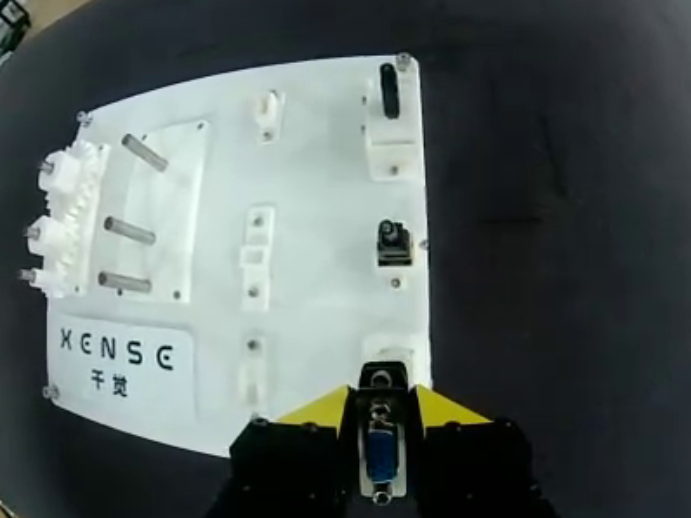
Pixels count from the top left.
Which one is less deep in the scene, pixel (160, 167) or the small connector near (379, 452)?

The small connector near (379, 452).

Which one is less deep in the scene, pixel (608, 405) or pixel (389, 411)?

Pixel (389, 411).

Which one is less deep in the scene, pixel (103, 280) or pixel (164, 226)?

Pixel (103, 280).

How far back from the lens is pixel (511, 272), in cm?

19.0 cm.

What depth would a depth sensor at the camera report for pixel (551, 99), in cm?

20.3 cm.

